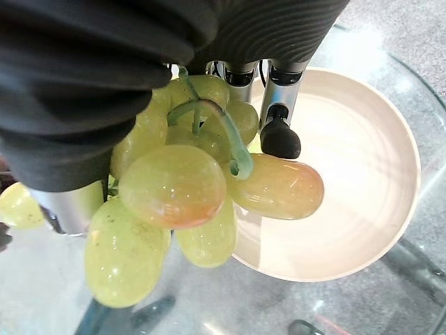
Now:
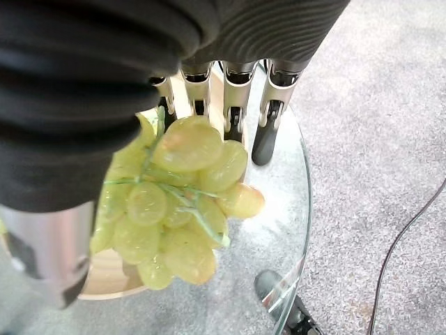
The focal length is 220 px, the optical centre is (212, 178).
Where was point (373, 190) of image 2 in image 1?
out of view
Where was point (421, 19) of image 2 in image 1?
out of view
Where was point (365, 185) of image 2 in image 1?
out of view
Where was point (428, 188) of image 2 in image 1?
out of view
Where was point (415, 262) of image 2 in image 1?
out of view
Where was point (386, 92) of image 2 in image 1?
out of view
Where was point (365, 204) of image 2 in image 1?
out of view
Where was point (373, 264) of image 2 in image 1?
out of view
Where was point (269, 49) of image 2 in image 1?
on the gripper
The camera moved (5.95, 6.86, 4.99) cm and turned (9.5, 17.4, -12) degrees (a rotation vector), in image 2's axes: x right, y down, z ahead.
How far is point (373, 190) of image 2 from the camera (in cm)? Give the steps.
Match in image 1: out of view, so can't triangulate
Depth by eye ≈ 59.3 cm
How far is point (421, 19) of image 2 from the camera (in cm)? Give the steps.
Match in image 1: out of view, so can't triangulate
Depth by eye ≈ 71.9 cm
